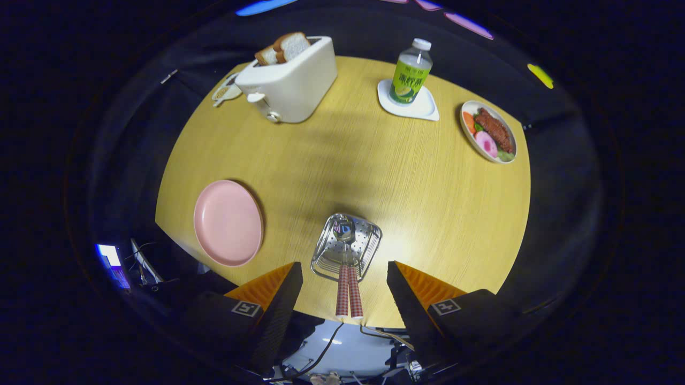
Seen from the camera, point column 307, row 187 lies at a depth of thirty-three centimetres.
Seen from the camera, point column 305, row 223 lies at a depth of thirty-two centimetres.
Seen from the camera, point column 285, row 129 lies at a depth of thirty-four centimetres.
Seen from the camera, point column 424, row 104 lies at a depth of thirty-two centimetres.
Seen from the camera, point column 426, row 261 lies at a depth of thirty centimetres.
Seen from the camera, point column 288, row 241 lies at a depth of thirty-two centimetres.
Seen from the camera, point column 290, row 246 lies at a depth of thirty-one centimetres.
